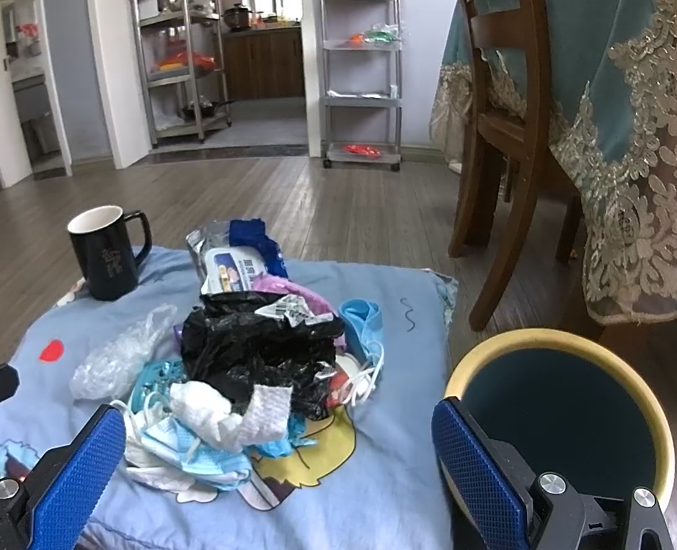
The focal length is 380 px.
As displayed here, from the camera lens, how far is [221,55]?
2350 millimetres

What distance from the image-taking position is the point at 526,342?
1.216 feet

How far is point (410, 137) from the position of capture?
1735 millimetres

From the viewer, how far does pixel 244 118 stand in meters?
2.801

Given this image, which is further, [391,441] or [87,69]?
[87,69]

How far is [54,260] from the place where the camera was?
1046 mm

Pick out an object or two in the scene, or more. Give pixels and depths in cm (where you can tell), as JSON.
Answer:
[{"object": "wooden chair", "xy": [535, 86], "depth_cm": 49.6}, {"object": "clear plastic bag", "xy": [121, 351]}, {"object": "wet-wipe pack", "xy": [233, 267], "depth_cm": 38.8}, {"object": "crumpled black plastic bag", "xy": [255, 348], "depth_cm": 29.5}, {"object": "blue cartoon-print cushion", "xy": [330, 516], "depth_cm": 24.6}, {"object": "teal lace cloth", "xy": [664, 75]}]

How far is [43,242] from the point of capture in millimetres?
1166

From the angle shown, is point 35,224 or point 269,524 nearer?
point 269,524

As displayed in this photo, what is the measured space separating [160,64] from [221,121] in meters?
0.671

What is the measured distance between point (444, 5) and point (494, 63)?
0.998 metres

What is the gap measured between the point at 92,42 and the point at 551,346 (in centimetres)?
234.2

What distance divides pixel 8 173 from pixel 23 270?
181.0 centimetres

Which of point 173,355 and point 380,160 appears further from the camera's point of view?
point 380,160

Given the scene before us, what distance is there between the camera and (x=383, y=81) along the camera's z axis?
1.584 m

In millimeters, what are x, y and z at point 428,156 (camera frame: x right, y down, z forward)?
(451, -576, 1772)

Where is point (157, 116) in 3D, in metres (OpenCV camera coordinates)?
(-1.179, -1.095, 2.209)

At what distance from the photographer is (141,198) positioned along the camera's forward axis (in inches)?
57.96
